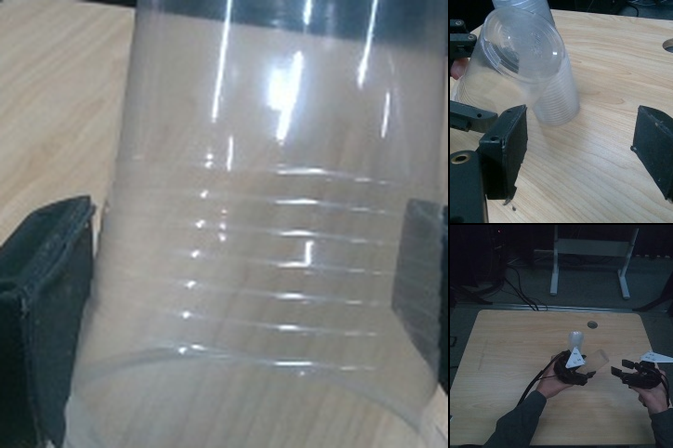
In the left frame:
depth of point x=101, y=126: 348 millimeters.
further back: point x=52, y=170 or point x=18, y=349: Point x=52, y=170.
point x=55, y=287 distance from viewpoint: 81 millimeters.
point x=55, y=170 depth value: 320 millimeters.
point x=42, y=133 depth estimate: 348 millimeters.
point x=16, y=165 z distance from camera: 326 millimeters.
